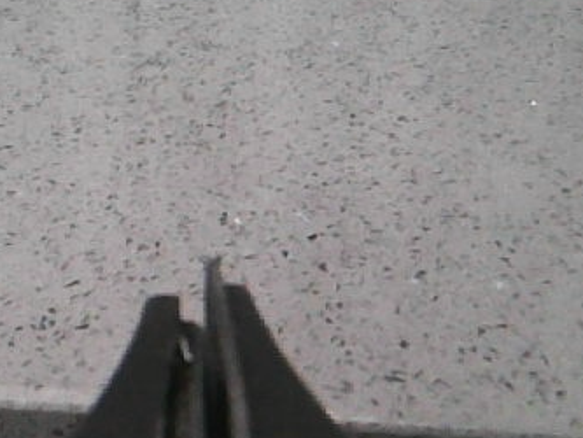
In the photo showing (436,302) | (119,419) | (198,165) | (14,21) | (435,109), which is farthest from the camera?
(14,21)

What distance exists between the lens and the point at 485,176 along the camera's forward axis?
0.252 m

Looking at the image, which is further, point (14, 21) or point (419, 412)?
point (14, 21)

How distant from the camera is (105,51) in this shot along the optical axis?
296mm

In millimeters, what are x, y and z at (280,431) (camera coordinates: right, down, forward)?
(-1, 19, 82)

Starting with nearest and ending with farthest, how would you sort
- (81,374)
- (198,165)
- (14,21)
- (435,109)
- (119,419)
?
(119,419) → (81,374) → (198,165) → (435,109) → (14,21)

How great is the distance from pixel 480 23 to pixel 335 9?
0.177 ft

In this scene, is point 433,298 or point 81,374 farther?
point 433,298

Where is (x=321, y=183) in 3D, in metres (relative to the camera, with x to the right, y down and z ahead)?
(0.008, -0.010, 0.244)

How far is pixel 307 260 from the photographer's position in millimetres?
218

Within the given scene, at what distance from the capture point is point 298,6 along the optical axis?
13.12 inches

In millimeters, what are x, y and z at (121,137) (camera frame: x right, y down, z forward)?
(-51, -24, 255)

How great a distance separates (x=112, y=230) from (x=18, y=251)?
2.5 cm

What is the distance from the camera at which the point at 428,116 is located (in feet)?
0.904

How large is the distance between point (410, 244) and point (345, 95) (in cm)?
7.4

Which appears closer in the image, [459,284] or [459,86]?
[459,284]

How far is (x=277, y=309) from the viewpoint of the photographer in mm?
204

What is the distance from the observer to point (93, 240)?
21.7 cm

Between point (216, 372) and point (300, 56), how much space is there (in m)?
0.219

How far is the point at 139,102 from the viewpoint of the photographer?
0.270 m

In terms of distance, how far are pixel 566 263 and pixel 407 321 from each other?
1.87 inches

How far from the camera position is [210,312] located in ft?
0.352

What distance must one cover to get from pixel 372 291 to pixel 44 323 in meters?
0.077
